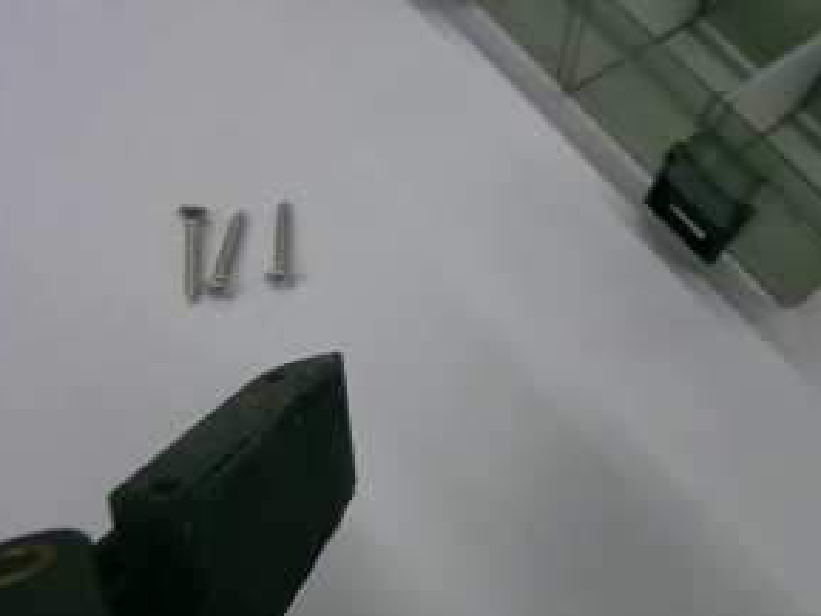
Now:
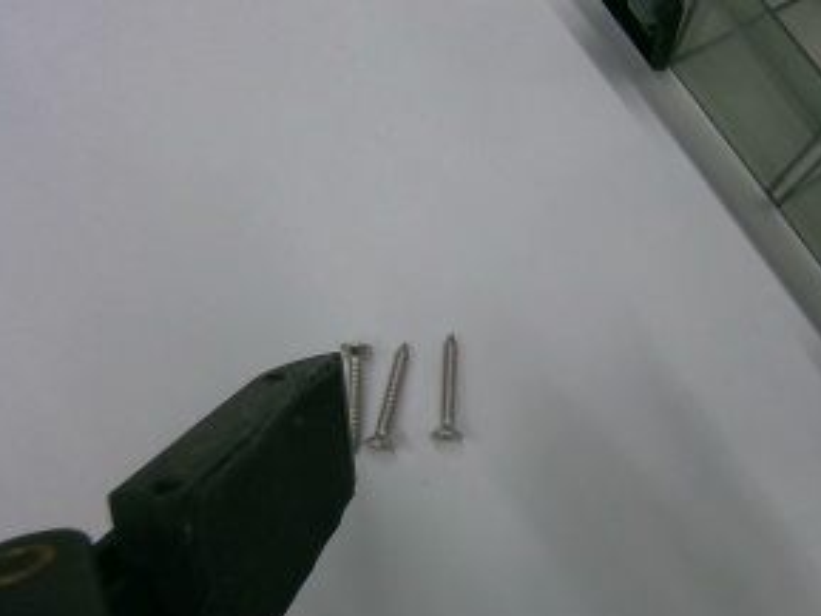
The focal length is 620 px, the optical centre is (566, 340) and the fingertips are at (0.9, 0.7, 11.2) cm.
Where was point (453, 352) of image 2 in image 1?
[286, 214]
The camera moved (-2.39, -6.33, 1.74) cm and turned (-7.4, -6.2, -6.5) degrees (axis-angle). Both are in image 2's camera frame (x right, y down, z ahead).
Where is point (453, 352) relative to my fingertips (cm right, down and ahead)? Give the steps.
Match in image 1: (286, 214)
Lens distortion: small
With the camera's turn undone = (286, 214) rotated by (7.4, 6.2, 6.5) degrees = (375, 108)
Parallax in y = 108 - 352 = -244 px
Pixels from centre = 108 - 340 = -232 px
Depth = (focal length * move down - pixels from centre * move ahead) / parallax = (620 * (-6.33) - (-232) * 1.74) / (-244) = (-3924.6 - (-403.68)) / (-244) = -3520.92 / (-244) = 14.4 cm
Right of the camera = (x - centre x) * depth / focal length = (453 - 566) * 14.4 / 620 = -2.6 cm
Down from the camera = (y - centre y) * depth / focal length = (352 - 340) * 14.4 / 620 = 0.3 cm
Offset = (right, down, depth) - fingertips = (-2.6, 0.3, 14.4) - (0.9, 0.7, 11.2) = (-3.5, -0.4, 3.2) cm
Would the fingertips close on that exact spot? no
